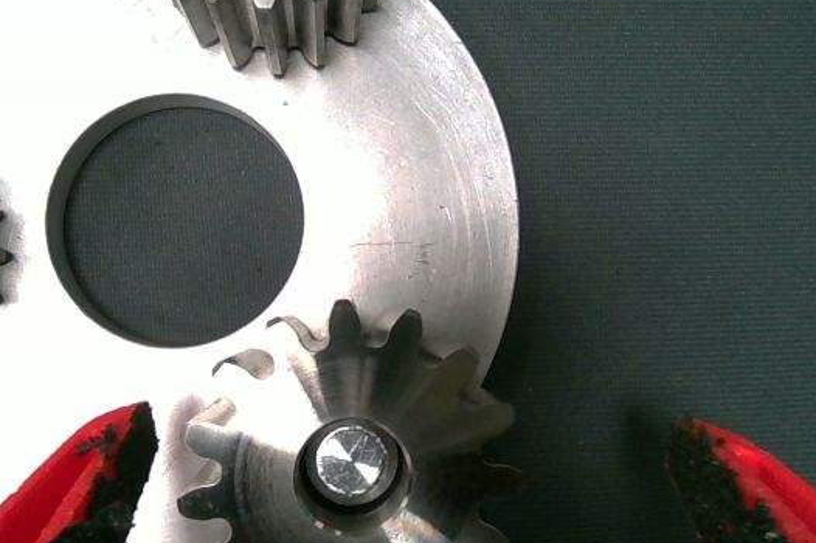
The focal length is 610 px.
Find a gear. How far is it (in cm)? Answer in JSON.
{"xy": [356, 480], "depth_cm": 8.8}
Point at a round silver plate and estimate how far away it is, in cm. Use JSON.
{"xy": [53, 38], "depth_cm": 11.6}
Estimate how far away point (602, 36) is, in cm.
13.0
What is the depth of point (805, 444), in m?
0.13
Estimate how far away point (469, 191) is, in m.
0.12
